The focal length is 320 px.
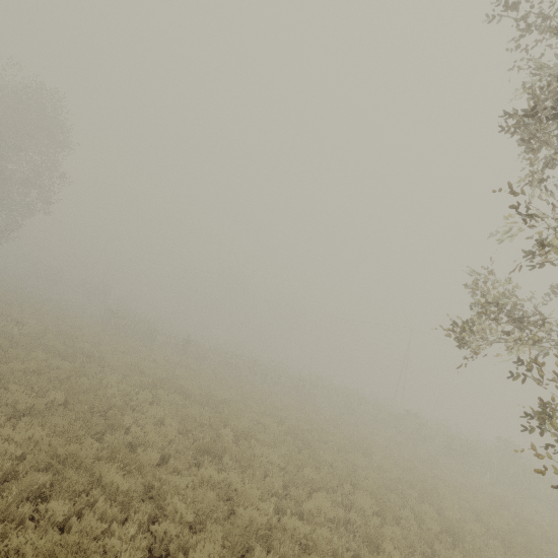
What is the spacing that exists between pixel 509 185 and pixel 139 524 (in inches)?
303

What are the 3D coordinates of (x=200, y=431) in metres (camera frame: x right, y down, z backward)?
(-2.68, 5.27, -11.66)

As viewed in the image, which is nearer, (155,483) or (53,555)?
(53,555)

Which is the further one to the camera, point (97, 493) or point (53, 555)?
point (97, 493)

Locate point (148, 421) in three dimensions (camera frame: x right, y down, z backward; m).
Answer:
(-3.95, 4.34, -10.36)

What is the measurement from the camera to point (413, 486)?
1348 cm

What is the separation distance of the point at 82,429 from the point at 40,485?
2.31 m

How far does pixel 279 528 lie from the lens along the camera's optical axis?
703cm

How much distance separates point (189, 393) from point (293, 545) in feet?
33.0

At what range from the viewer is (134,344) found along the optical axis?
23.8 m

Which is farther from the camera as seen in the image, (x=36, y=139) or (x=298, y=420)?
(x=36, y=139)

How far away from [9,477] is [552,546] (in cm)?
1542

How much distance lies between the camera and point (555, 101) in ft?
10.5

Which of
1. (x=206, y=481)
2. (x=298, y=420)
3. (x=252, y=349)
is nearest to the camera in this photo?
(x=206, y=481)

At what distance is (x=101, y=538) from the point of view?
17.1ft

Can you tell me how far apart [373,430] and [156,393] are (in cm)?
1431

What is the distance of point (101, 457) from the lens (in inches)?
309

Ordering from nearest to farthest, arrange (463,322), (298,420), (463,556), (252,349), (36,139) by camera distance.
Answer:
(463,322) → (463,556) → (298,420) → (36,139) → (252,349)

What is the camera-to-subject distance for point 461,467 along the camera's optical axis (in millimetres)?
19620

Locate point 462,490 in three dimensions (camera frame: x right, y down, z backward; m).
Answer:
(8.08, 9.27, -14.23)

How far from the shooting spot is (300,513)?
8301 millimetres
